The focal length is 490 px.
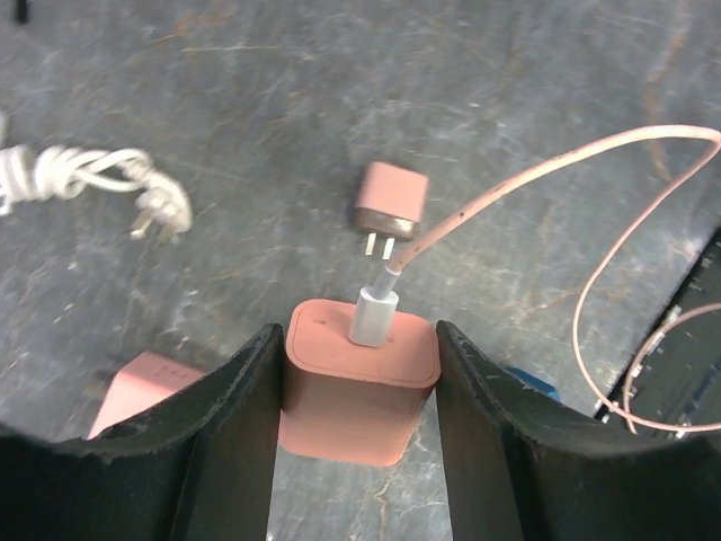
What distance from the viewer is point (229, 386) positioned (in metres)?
0.094

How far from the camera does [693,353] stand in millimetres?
385

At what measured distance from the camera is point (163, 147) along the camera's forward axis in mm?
316

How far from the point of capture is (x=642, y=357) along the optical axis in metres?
0.379

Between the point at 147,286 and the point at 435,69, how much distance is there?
24.6 cm

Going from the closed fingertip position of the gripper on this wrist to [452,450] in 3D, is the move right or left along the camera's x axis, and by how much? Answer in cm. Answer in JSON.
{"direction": "right", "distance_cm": 2.2}

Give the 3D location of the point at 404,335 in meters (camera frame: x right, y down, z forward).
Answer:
(0.012, 0.018, 0.136)

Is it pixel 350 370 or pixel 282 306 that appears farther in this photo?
pixel 282 306

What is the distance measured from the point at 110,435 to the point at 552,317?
346 mm

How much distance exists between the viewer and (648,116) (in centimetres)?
37.0

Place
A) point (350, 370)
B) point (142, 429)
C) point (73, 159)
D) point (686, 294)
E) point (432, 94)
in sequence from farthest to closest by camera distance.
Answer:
1. point (686, 294)
2. point (432, 94)
3. point (73, 159)
4. point (350, 370)
5. point (142, 429)

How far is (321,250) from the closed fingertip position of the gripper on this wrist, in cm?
19.1

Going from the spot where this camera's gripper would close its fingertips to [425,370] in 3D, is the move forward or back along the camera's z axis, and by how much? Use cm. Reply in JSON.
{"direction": "back", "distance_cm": 2.1}

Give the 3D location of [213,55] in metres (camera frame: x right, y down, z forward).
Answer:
(-0.096, -0.140, 0.318)

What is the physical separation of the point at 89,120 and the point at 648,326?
42.8 centimetres

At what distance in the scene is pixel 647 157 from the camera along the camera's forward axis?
0.372 metres

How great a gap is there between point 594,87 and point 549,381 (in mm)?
224

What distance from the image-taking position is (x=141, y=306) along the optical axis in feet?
1.044

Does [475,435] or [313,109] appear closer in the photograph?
[475,435]

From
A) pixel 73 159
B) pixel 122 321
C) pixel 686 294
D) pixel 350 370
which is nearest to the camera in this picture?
pixel 350 370

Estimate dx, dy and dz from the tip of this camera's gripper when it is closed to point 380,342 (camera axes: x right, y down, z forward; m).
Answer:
(0.006, 0.000, -0.018)

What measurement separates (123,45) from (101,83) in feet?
0.092

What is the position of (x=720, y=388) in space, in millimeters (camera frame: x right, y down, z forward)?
(293, 96, 388)

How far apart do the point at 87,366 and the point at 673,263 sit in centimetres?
43.4

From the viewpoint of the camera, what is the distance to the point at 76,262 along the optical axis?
1.020ft

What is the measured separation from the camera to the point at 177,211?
0.295 meters
